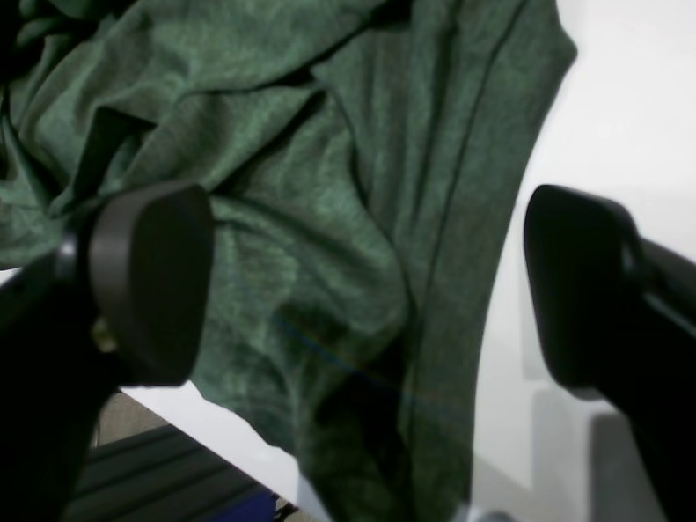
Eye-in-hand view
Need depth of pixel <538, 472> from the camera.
13.8 cm from the camera.

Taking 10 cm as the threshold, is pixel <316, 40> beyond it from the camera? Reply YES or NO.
YES

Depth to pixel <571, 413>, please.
That's 13.3 cm.

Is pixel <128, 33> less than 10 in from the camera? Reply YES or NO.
YES

